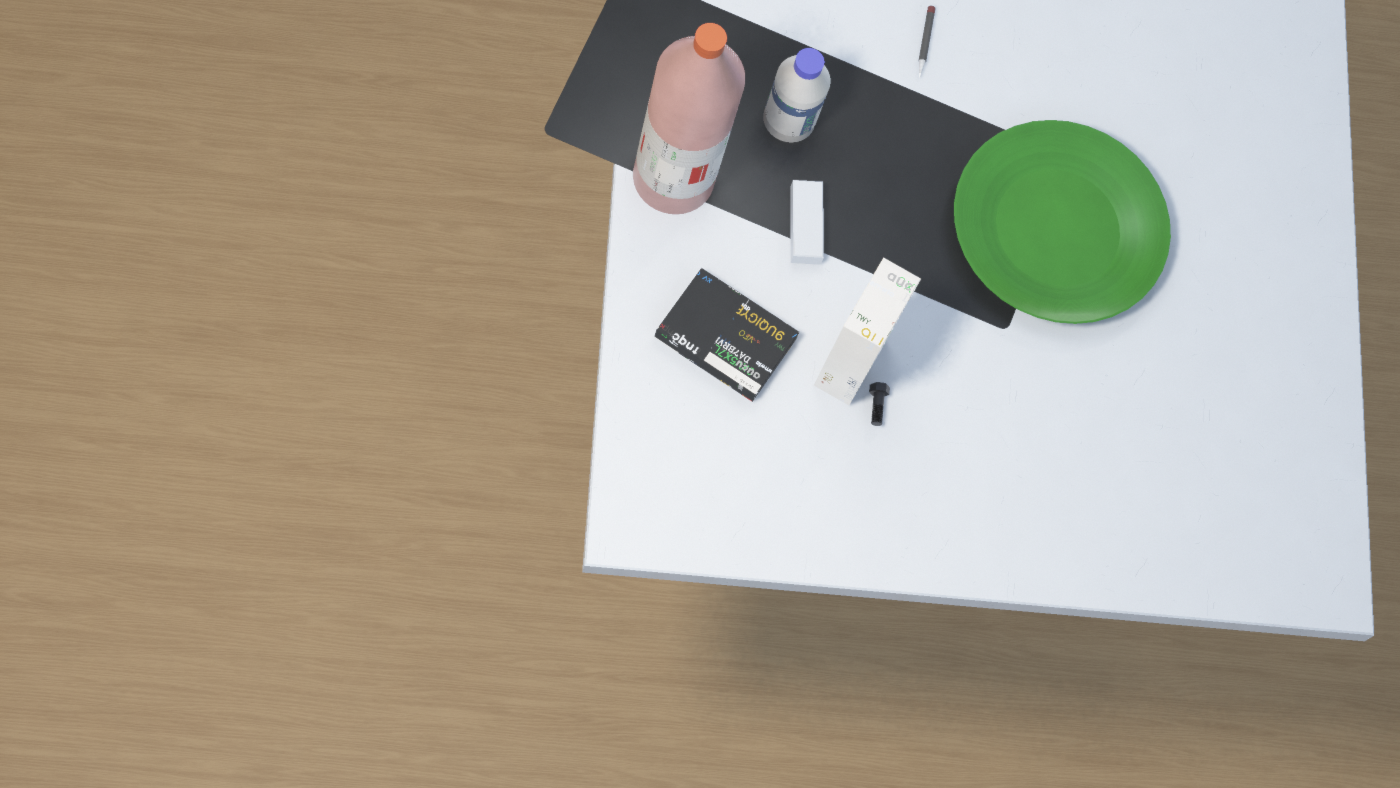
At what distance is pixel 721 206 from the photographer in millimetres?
2456

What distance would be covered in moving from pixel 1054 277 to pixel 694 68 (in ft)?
1.68

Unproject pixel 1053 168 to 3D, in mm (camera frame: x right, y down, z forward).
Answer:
(387, -247, 2516)

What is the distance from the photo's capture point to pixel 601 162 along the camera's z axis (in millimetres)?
3447

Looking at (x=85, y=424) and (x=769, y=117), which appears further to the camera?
(x=85, y=424)

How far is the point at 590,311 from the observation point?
11.038ft

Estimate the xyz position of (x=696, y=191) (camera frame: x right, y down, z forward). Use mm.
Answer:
(-4, -211, 2400)

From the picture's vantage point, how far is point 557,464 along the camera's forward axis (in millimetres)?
3279

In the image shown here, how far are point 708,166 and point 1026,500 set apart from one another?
0.48 m

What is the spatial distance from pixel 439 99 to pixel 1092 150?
1.25 meters

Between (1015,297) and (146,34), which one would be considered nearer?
(1015,297)

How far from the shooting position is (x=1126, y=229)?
2500mm

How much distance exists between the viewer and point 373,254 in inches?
131.97

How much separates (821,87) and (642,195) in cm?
22.1

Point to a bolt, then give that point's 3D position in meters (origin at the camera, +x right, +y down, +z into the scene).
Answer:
[878, 401], at (0.185, 0.008, 2.386)

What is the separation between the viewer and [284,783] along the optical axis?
3.08 meters

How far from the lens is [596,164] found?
3445 mm

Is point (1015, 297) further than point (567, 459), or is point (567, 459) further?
point (567, 459)

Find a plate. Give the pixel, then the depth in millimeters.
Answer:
(1062,221), 2496 millimeters
